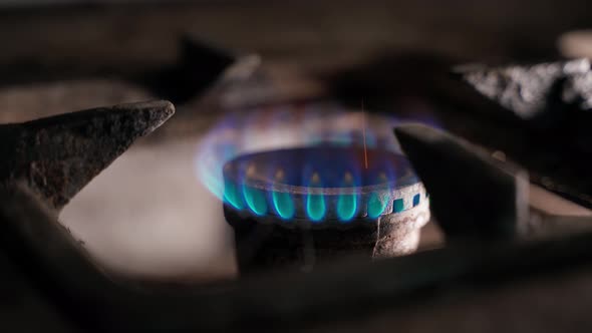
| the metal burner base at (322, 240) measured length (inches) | 1.8 |
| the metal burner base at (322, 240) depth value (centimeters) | 24.3 |
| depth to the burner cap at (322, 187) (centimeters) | 26.0 |
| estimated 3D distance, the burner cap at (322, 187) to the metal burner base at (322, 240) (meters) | 0.021 |
